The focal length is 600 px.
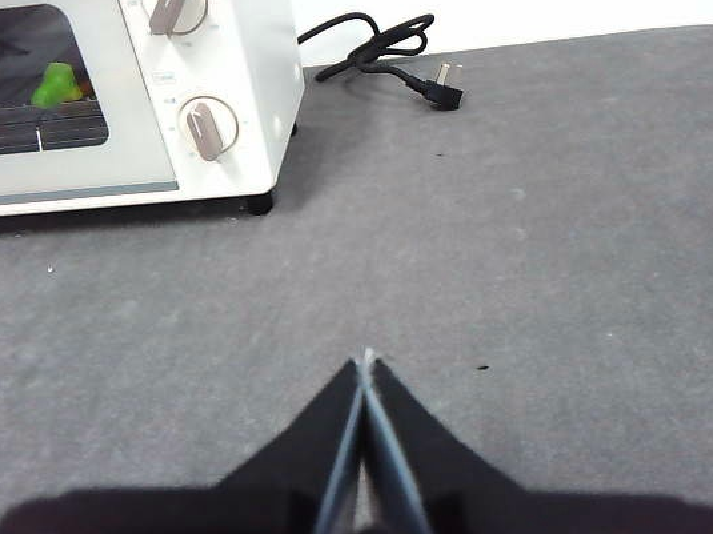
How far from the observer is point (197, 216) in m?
0.441

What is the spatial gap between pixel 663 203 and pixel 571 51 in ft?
1.122

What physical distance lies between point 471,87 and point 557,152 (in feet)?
0.569

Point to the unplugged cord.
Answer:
(389, 52)

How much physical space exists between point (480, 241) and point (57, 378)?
250mm

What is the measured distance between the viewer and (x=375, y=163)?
19.14 inches

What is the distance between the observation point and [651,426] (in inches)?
9.85

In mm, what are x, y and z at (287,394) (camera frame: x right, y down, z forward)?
(-33, 61, 287)

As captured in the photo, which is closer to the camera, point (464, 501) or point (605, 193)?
point (464, 501)

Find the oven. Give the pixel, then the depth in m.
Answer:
(229,60), 0.352 m

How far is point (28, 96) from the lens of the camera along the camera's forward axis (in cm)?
38.5

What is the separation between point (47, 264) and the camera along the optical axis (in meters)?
0.407

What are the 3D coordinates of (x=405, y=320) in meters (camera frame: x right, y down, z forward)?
(0.026, 0.029, 0.322)

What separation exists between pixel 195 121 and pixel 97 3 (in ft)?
0.263

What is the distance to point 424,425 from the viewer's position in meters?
0.098

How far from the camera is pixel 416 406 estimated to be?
106 millimetres

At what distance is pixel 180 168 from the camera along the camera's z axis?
0.393 m

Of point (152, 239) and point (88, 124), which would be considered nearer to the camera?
point (88, 124)

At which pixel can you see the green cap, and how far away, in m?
(57, 85), 0.378 m

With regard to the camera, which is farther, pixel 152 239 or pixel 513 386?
pixel 152 239
